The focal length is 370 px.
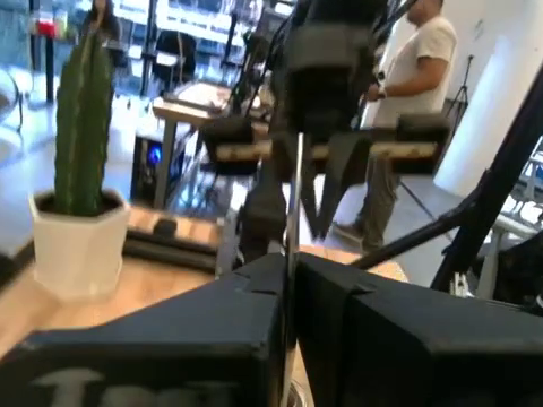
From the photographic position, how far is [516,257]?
4.854ft

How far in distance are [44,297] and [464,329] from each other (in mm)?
612

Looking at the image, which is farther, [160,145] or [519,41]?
[519,41]

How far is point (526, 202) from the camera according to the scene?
3478mm

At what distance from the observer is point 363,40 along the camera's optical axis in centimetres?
24.1

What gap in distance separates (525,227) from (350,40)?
5.328 ft

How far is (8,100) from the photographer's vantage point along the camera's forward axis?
3.143m

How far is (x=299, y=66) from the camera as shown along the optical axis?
0.240 meters

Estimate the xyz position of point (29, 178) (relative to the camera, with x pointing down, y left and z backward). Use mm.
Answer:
(-184, 1750, -2550)

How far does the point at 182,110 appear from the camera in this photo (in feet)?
5.953

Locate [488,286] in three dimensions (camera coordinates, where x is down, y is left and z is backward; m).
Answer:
(0.347, -0.899, -1.557)

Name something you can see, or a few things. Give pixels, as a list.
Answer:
- thin metal shaft (294, 195)
- person (404, 102)

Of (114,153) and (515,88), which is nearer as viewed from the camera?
(114,153)

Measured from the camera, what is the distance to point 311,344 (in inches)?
3.24

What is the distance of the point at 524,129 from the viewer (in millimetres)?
571

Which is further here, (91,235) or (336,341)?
(91,235)

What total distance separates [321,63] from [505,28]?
4.556 m

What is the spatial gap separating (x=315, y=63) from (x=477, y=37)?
462.1cm
